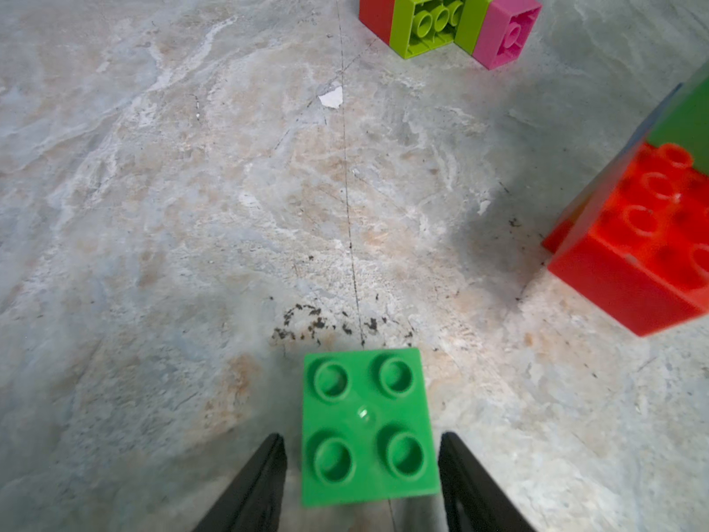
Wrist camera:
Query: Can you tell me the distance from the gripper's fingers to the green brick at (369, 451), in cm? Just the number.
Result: 2.5
